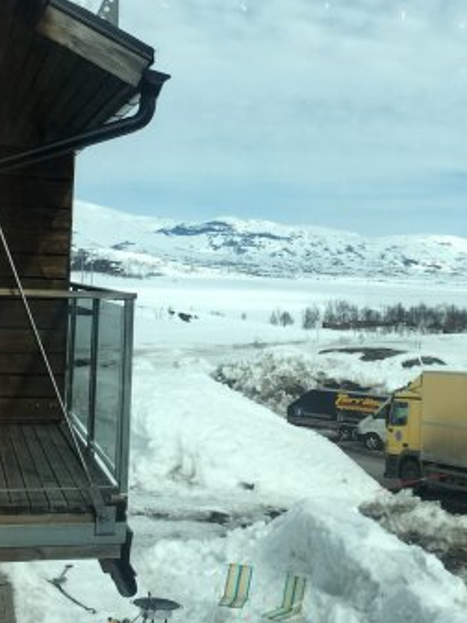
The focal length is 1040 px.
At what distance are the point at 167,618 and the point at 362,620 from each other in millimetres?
2222

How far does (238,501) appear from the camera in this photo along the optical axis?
850 inches

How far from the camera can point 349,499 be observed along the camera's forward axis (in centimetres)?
2283

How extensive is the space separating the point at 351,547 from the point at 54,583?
381 cm

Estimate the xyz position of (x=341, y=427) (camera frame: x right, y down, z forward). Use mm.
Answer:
(3585, 3821, 34188)

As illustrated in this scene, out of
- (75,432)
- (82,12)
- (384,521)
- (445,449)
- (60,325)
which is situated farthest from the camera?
(445,449)

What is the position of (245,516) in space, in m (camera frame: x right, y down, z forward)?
(0.24, 3.97, 20.20)

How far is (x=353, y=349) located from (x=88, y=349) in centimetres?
5021

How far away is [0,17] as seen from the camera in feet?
16.8

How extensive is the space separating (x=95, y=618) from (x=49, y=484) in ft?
21.2

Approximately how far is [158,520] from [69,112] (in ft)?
43.5

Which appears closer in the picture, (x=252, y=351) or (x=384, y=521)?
(x=384, y=521)

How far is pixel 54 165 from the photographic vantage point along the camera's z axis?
30.4 feet

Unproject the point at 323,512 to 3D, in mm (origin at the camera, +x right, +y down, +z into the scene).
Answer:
(1257, 2801, 14473)

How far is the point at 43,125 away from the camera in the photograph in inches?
311

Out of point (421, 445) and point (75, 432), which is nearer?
point (75, 432)

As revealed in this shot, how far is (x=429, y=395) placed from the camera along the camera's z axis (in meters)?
24.8

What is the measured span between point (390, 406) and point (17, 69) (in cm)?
2104

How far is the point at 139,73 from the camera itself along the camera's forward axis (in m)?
4.98

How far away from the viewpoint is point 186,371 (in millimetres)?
29456

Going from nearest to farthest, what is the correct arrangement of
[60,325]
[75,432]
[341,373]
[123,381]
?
1. [123,381]
2. [75,432]
3. [60,325]
4. [341,373]

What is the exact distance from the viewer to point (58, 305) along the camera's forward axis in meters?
8.92

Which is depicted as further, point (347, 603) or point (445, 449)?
point (445, 449)
